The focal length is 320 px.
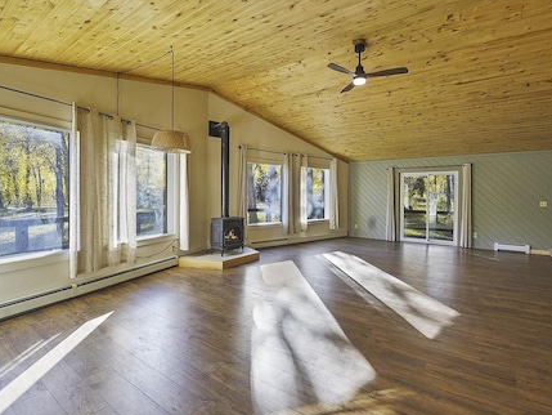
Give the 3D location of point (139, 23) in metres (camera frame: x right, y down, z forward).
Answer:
(-1.33, -1.80, 3.12)

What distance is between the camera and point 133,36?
3406 millimetres

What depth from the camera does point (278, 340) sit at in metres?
2.86

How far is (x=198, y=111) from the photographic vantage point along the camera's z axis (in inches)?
238

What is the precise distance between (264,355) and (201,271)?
308 centimetres

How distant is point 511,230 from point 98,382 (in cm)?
844

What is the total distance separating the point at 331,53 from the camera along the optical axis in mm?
4410

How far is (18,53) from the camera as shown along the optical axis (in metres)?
3.42

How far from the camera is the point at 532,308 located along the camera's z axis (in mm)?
3577

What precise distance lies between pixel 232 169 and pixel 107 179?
9.27ft

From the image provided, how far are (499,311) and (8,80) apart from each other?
19.4 ft

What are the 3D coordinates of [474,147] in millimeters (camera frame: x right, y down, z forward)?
(4549, -1377, 7176)

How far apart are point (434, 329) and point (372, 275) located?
2.11 m

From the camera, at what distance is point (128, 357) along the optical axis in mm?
2602

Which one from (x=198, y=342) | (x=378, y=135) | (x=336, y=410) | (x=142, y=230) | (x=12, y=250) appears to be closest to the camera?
(x=336, y=410)

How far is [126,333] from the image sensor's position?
307cm

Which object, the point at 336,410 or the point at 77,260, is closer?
the point at 336,410

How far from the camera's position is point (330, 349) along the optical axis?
8.82 ft

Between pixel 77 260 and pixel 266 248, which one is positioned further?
pixel 266 248

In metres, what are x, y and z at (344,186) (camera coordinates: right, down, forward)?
(2.11, -0.66, 9.71)

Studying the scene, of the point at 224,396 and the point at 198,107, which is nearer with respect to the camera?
the point at 224,396

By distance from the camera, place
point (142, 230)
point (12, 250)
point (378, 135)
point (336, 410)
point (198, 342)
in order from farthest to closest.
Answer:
1. point (378, 135)
2. point (142, 230)
3. point (12, 250)
4. point (198, 342)
5. point (336, 410)

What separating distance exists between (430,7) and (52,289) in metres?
5.24
